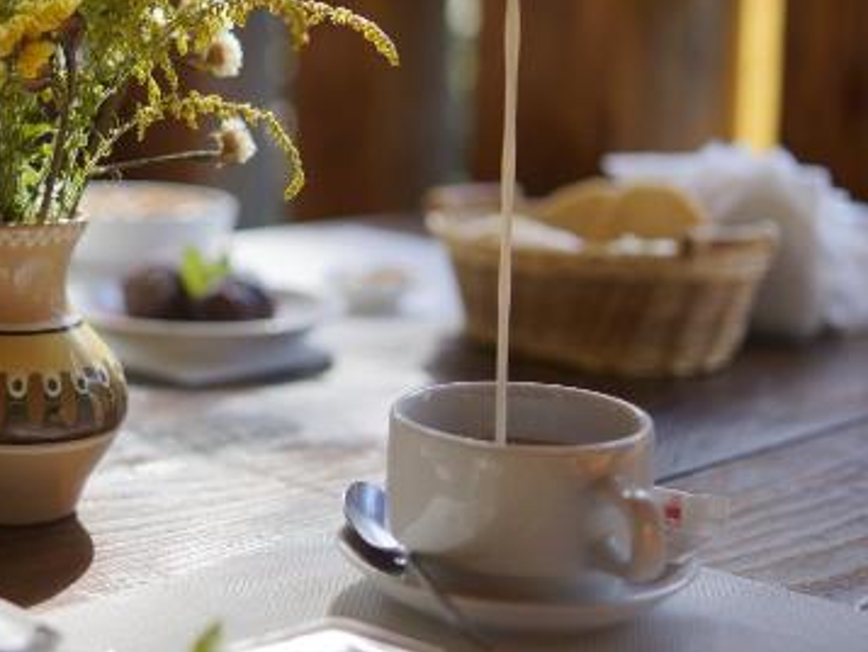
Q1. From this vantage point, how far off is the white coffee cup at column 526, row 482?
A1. 1143 millimeters

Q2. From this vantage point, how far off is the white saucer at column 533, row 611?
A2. 1135 millimeters

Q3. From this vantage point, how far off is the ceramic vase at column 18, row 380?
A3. 1294 millimeters

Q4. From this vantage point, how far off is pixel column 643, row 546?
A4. 1145 millimeters

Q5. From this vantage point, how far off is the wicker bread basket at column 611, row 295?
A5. 1673 millimeters

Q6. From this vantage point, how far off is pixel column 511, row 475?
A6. 1143 millimeters

